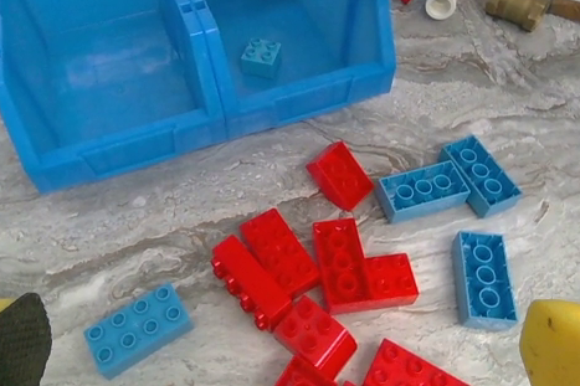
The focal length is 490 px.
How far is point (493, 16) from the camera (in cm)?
53.7
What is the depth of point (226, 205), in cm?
39.6
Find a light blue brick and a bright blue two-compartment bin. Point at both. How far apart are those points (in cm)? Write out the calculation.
Light blue brick: pixel (431, 189), depth ≈ 37.6 cm
Bright blue two-compartment bin: pixel (124, 19), depth ≈ 53.2 cm
Difference across the image ≈ 33.2 cm
Depth difference = 53.2 − 37.6 = 15.6 cm
Total distance = √(difference across the image² + depth difference²) = √(33.2² + 15.6²) = 36.7 cm
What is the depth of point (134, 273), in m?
0.362
